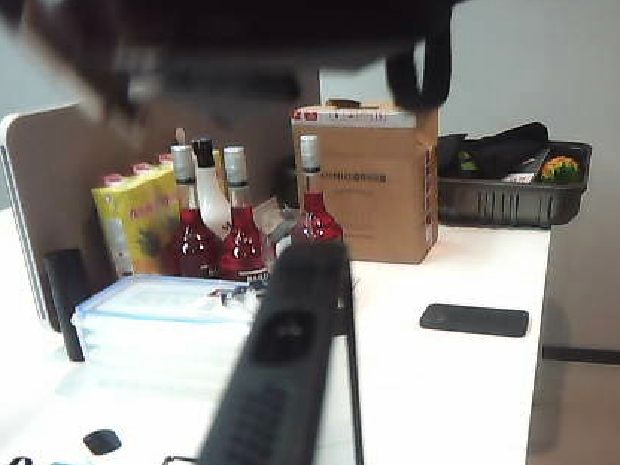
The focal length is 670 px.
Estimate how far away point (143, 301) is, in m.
0.893
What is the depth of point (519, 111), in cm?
208.1
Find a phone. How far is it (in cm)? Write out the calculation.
Position in the image: (455, 318)
Edges: (422, 315), (528, 324)
Apparent size = √((528 − 422)² + (324 − 315)²) = 106 px
Physical size ≈ 16.3 cm
Depth = focal length × physical size / apparent size = 670 × 16.3 / 106 = 103.0 cm
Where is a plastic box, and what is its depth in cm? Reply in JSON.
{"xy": [471, 201], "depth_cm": 147.8}
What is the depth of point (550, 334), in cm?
235.6
